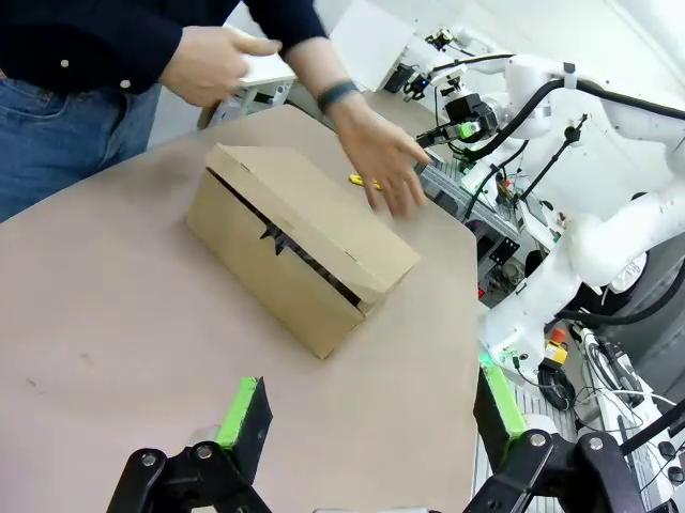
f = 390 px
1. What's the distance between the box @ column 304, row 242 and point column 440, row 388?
27.0 cm
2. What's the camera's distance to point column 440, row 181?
174.5 cm
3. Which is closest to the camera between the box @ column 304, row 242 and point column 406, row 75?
the box @ column 304, row 242
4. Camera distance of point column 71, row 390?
24.7 cm
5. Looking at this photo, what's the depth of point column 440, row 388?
48.5 cm
